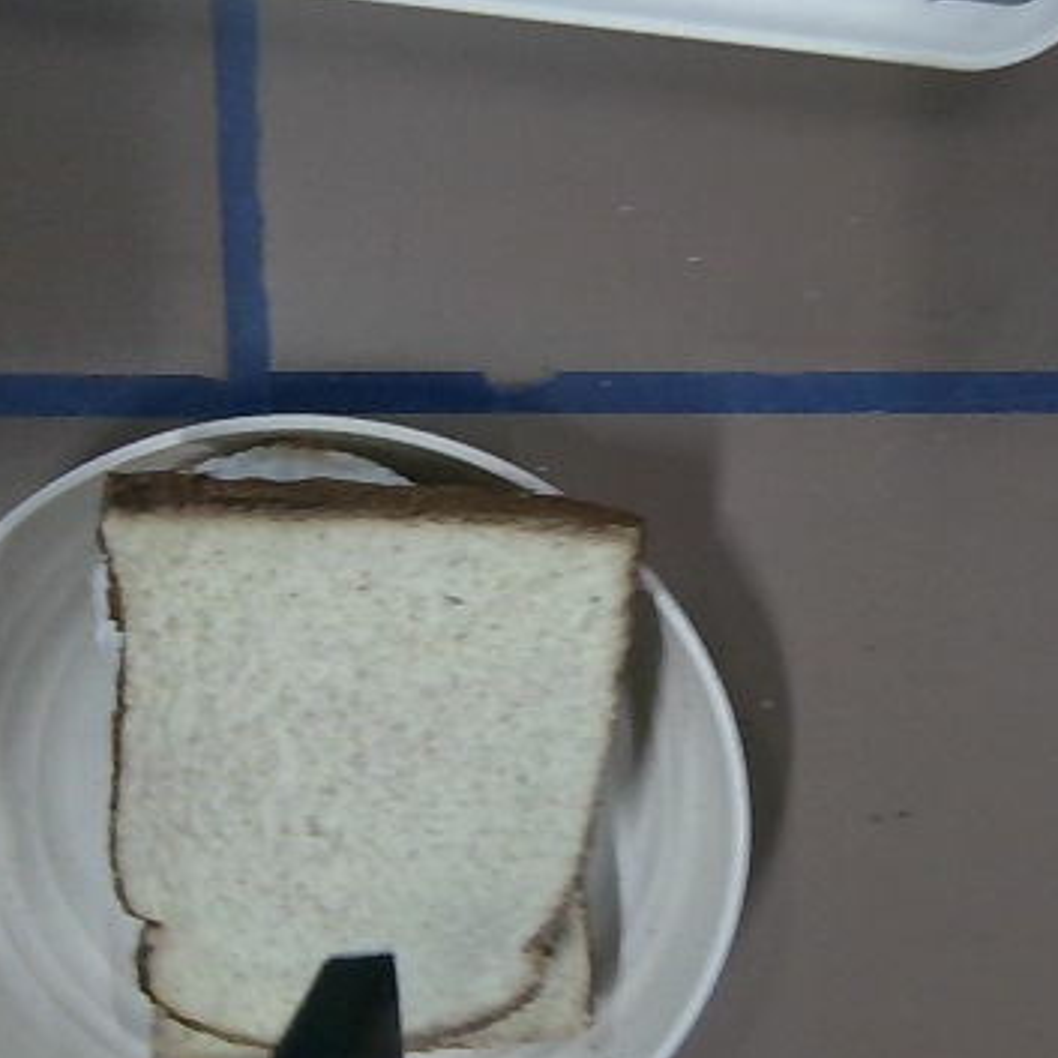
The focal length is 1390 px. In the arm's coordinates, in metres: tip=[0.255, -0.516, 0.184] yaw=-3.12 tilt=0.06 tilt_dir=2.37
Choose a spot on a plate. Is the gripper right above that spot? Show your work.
Plate: pixel (10, 930)
Spot straight below the gripper: (736, 612)
Gap right in the image ≈ -0.178 m
Gap up in the image ≈ -0.073 m
Image right, in the arm's axes = (cos(yaw), sin(yaw)) = (cos(-3.12), sin(-3.12)) = (-1.000, -0.022)
Image up, in the arm's axes = (-sin(yaw), cos(yaw)) = (0.022, -1.000)
Move = gap right × image right + gap up × image up = -0.178 × (-1.000, -0.022) + (-0.073) × (0.022, -1.000) = (0.176, 0.077) m
Target = tip + move = (0.255, -0.516) + (0.176, 0.077) = (0.431, -0.439) m
Distance to move = √(0.176² + 0.077²) = 0.192 m
Lined up (within 0.02 m)? 0.192 ≥ 0.02, so no
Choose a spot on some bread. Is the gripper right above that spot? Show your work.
Bread: pixel (370, 675)
Spot straight below the gripper: (736, 612)
Gap right in the image ≈ -0.081 m
Gap up in the image ≈ -0.002 m
Image right, in the arm's axes = (cos(yaw), sin(yaw)) = (cos(-3.12), sin(-3.12)) = (-1.000, -0.022)
Image up, in the arm's axes = (-sin(yaw), cos(yaw)) = (0.022, -1.000)
Move = gap right × image right + gap up × image up = -0.081 × (-1.000, -0.022) + (-0.002) × (0.022, -1.000) = (0.081, 0.004) m
Target = tip + move = (0.255, -0.516) + (0.081, 0.004) = (0.336, -0.512) m
Distance to move = √(0.081² + 0.004²) = 0.081 m
Lined up (within 0.02 m)? 0.081 ≥ 0.02, so no
